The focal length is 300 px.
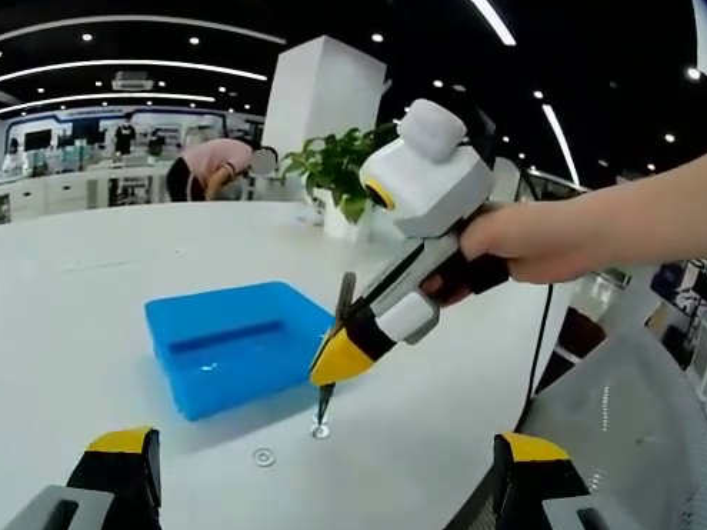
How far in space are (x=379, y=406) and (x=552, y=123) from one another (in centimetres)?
444.6

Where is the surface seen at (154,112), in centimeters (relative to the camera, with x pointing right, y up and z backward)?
(-320.6, 264.9, -374.8)

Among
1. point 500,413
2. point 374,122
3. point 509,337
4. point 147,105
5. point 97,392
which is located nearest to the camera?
point 97,392

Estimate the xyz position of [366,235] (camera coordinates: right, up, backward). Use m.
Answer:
(0.037, 0.085, -0.854)

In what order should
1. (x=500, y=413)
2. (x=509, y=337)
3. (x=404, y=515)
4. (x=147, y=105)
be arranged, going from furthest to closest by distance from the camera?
(x=147, y=105)
(x=509, y=337)
(x=500, y=413)
(x=404, y=515)

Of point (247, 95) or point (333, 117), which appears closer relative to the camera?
point (333, 117)

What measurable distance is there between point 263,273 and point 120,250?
1.013ft

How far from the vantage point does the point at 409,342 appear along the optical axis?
19.3cm

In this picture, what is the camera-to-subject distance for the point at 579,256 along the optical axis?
0.503 ft

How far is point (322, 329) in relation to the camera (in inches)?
12.02

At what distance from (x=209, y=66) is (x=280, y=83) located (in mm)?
1471

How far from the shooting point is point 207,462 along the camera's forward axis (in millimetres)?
161

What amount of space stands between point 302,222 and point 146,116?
4.84 meters

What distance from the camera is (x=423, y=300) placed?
17.1 cm

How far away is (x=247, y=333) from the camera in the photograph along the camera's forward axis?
0.32 m

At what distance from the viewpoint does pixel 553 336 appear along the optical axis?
50.3 cm

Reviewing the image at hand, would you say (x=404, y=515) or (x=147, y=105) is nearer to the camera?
(x=404, y=515)

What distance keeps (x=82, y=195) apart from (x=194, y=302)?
2.52 m

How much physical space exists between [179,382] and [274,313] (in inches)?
7.22

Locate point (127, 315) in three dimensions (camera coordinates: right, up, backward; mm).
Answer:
(-279, -57, -295)

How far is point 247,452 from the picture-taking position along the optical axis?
18.1 cm

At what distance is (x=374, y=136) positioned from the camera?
72.2 cm

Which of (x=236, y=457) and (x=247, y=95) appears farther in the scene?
(x=247, y=95)
